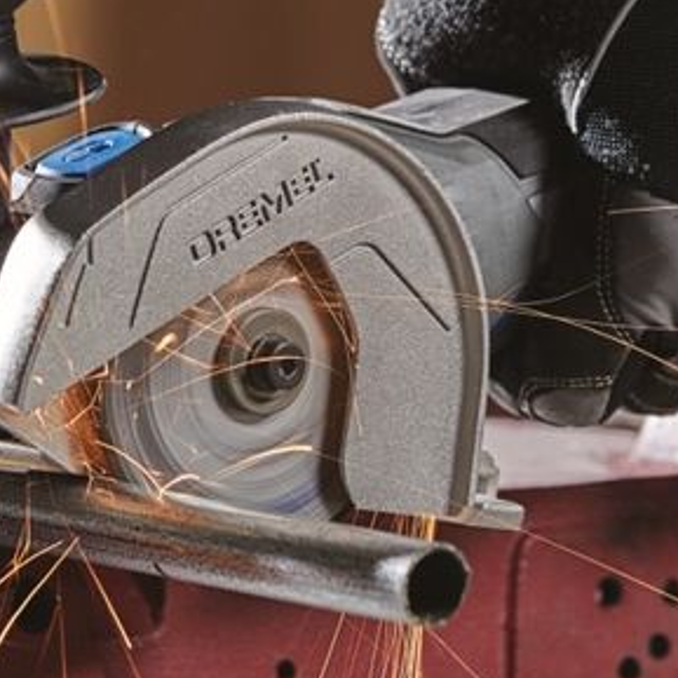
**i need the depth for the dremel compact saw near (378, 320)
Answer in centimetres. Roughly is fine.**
~80 centimetres

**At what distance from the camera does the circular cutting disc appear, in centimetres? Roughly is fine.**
~78 centimetres

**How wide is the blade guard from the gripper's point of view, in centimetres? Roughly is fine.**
~10 centimetres

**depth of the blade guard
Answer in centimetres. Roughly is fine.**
~76 centimetres

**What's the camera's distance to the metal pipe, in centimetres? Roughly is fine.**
~75 centimetres

